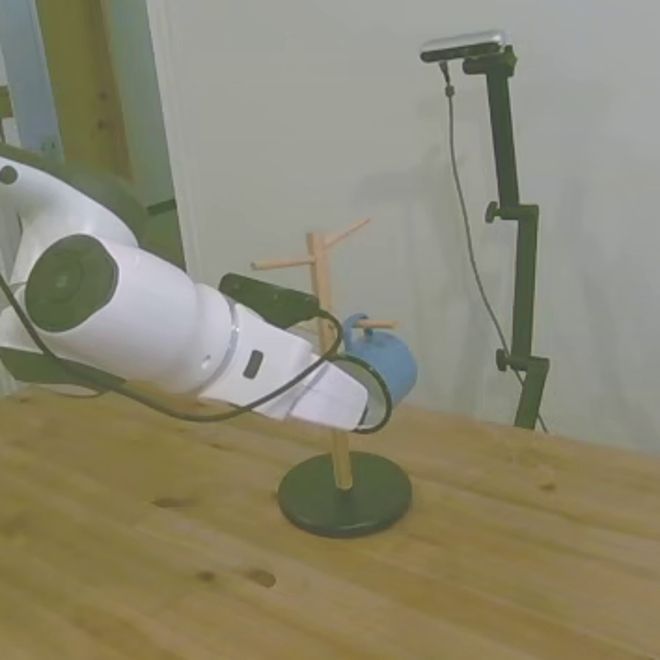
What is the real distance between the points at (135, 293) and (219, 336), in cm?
8.9
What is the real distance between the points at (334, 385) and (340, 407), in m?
0.02
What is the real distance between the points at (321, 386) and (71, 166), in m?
0.26
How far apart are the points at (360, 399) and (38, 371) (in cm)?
24.9
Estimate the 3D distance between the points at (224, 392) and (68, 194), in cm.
19.3
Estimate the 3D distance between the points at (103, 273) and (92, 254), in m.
0.02
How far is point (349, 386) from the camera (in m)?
0.57
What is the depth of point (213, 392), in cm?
54.9
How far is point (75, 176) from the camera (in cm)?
57.0
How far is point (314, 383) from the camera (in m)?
0.55
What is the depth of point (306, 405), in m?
0.55
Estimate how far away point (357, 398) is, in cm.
57.5
